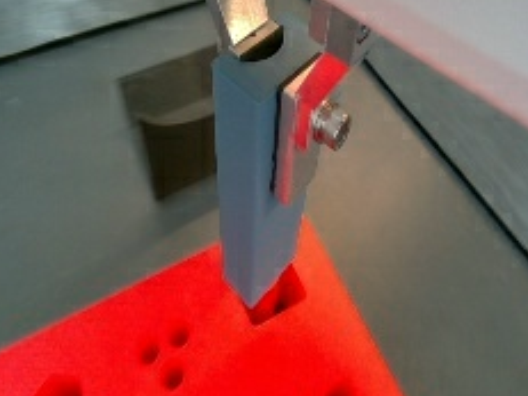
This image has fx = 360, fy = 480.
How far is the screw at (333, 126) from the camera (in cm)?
11.1
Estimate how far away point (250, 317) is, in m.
0.260
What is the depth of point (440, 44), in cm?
6.4
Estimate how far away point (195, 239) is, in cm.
32.1
